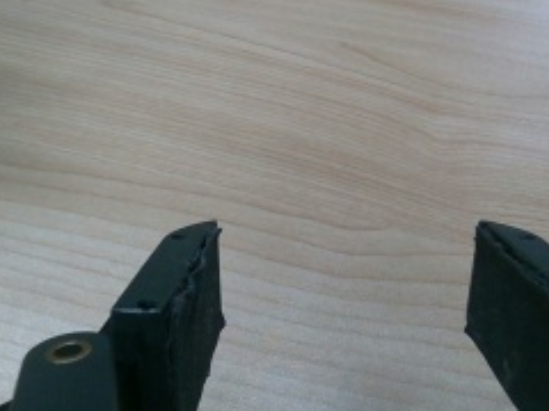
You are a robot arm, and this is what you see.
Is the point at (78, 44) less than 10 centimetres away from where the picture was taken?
No.
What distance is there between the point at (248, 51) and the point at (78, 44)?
7.4 centimetres.
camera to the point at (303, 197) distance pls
17.6 centimetres.
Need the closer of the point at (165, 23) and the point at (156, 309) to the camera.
The point at (156, 309).
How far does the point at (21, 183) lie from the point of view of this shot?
17.9 centimetres.
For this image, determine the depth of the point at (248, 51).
22.4 centimetres.
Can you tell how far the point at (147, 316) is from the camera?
7.0 centimetres.
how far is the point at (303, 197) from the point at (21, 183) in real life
9.9 centimetres.
